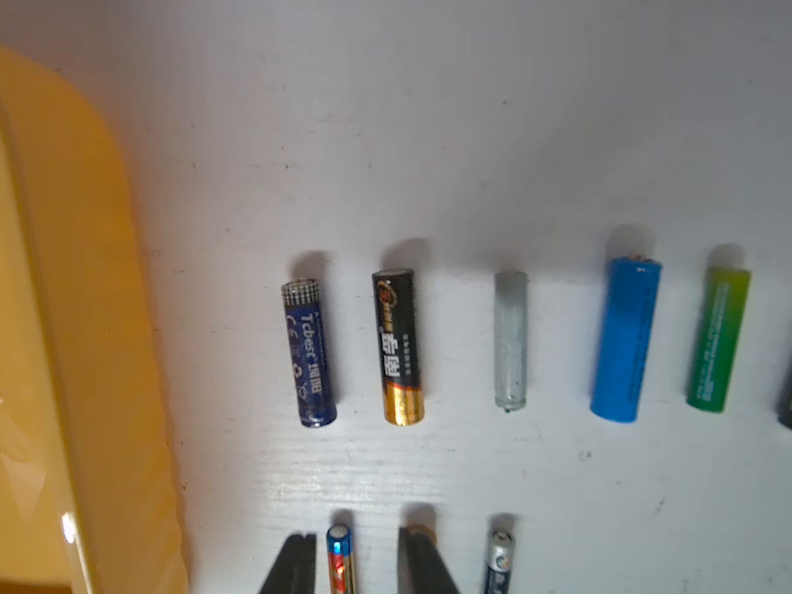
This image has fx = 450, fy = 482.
Is the gap between the fingertips and the black-and-copper battery located at (392, 284) smaller than 46 millimeters?
A. No B. Yes
A
